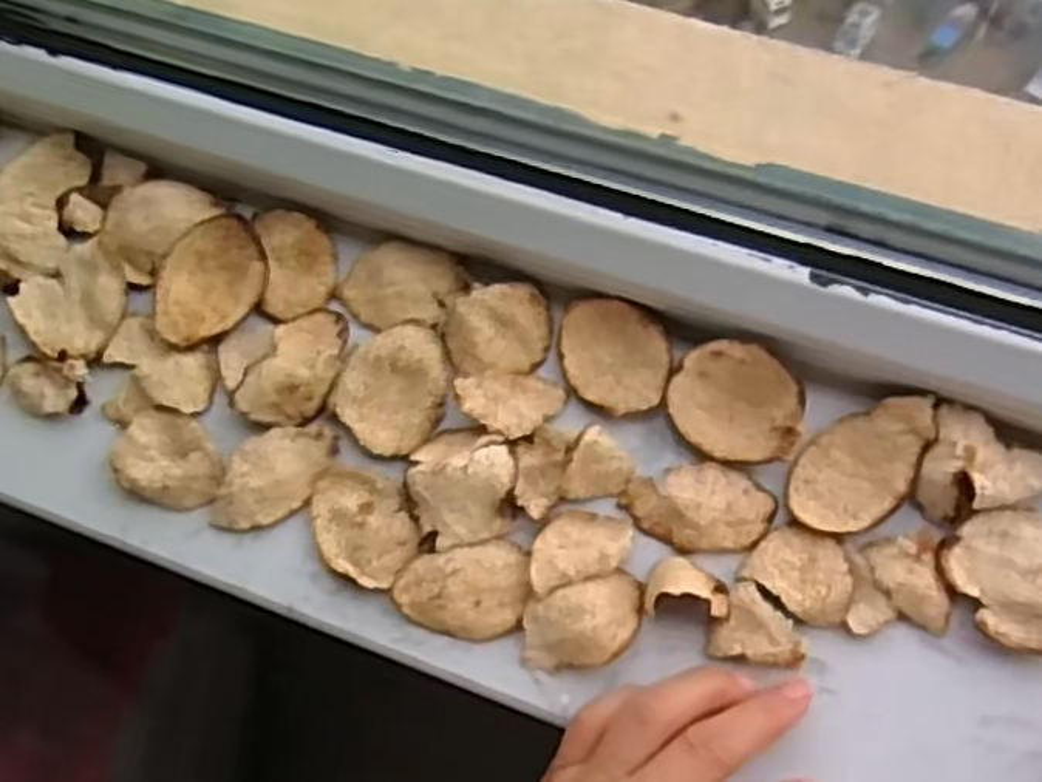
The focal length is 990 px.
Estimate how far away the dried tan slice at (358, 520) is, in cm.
37.7
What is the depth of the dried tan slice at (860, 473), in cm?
35.8
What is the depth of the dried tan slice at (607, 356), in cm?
38.5
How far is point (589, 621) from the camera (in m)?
0.347
